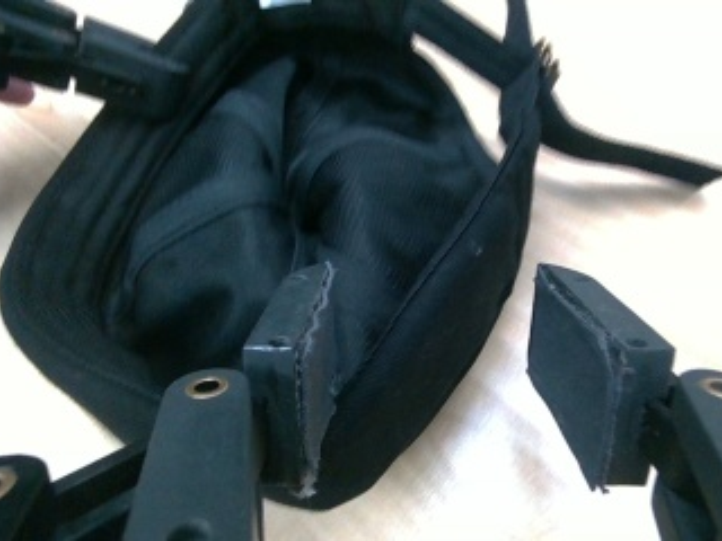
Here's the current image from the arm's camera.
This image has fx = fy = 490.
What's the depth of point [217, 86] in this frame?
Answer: 21.3 centimeters
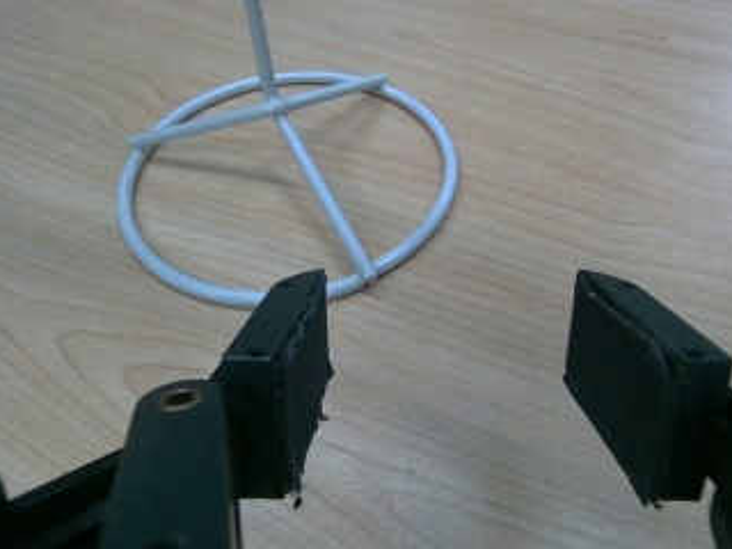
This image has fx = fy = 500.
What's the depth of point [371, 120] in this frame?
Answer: 22.6 centimeters
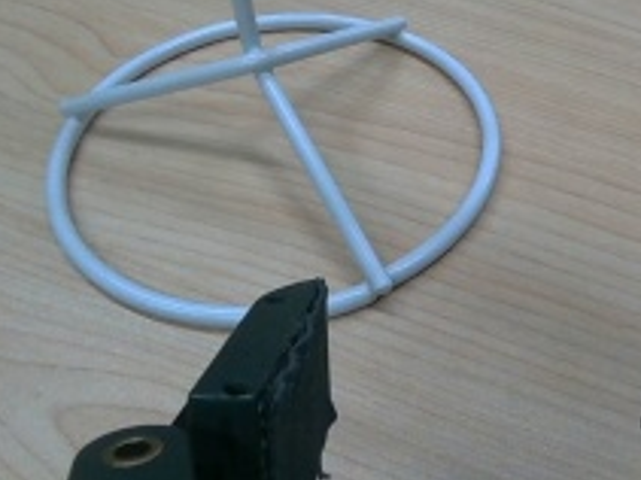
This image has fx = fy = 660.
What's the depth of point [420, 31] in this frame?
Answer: 24.4 centimeters
